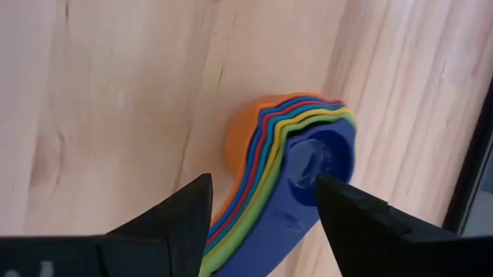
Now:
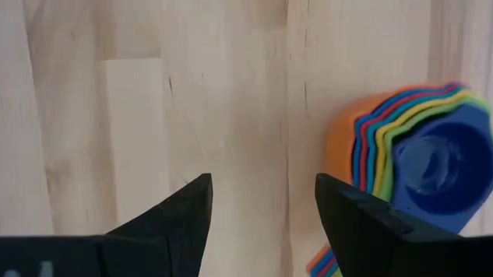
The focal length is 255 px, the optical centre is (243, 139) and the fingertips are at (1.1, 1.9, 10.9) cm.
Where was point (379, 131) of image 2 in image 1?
[279, 124]
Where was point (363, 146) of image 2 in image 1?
[262, 135]
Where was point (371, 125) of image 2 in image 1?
[273, 117]
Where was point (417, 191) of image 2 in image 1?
[295, 185]
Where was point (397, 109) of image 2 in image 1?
[297, 108]
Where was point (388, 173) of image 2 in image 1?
[276, 164]
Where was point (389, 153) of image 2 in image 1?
[282, 146]
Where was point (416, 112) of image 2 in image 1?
[310, 115]
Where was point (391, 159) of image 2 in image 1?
[282, 151]
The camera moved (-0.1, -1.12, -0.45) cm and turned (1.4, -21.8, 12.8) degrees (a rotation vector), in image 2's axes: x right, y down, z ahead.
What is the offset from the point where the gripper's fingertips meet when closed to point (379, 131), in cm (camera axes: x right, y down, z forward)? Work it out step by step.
Match in image 1: (279, 124)
Lens distortion: small
Without the rotation = (279, 124) rotated by (-1.4, 21.8, -12.8) degrees = (384, 108)
Shift in y = 108 - 131 = -23 px
Pixels from centre = 108 - 139 = -31 px
Depth = (focal length * move down - pixels from centre * move ahead) / shift = (255 * (-1.12) - (-31) * (-0.45)) / (-23) = (-285.6 - 13.95) / (-23) = -299.55 / (-23) = 13.0 cm
Right of the camera = (x - centre x) * depth / focal length = (379 - 243) * 13.0 / 255 = 6.9 cm
Down from the camera = (y - centre y) * depth / focal length = (131 - 139) * 13.0 / 255 = -0.4 cm
From the fingertips = (right, down, depth) - fingertips = (6.9, -0.4, 13.0) - (1.1, 1.9, 10.9) = (5.8, -2.3, 2.1) cm
Between the fingers? no
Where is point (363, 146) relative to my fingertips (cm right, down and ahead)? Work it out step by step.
Match in image 1: (262, 135)
Lens distortion: small
Without the rotation = (262, 135) rotated by (-1.4, 21.8, -12.8) degrees = (366, 125)
Shift in y = 125 - 146 = -21 px
Pixels from centre = 125 - 139 = -14 px
Depth = (focal length * move down - pixels from centre * move ahead) / shift = (255 * (-1.12) - (-14) * (-0.45)) / (-21) = (-285.6 - 6.3) / (-21) = -291.9 / (-21) = 13.9 cm
Right of the camera = (x - centre x) * depth / focal length = (363 - 243) * 13.9 / 255 = 6.5 cm
Down from the camera = (y - centre y) * depth / focal length = (146 - 139) * 13.9 / 255 = 0.4 cm
From the fingertips = (right, down, depth) - fingertips = (6.5, 0.4, 13.9) - (1.1, 1.9, 10.9) = (5.4, -1.5, 3.0) cm
Between the fingers? no
